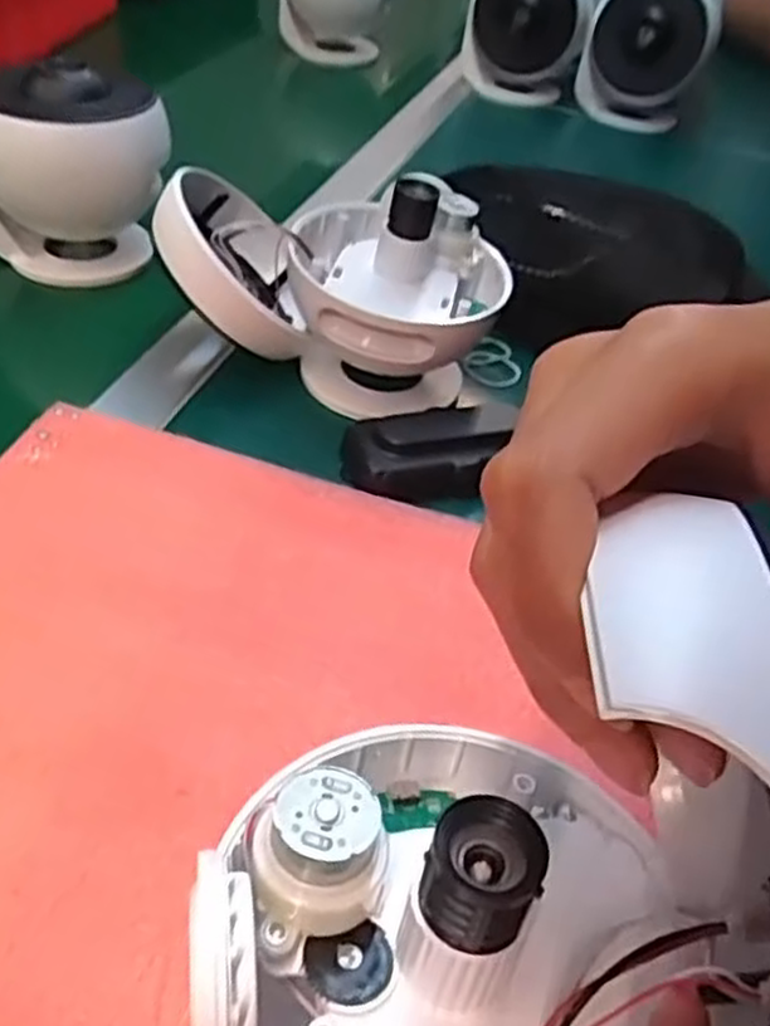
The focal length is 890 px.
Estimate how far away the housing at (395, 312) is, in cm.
48.8
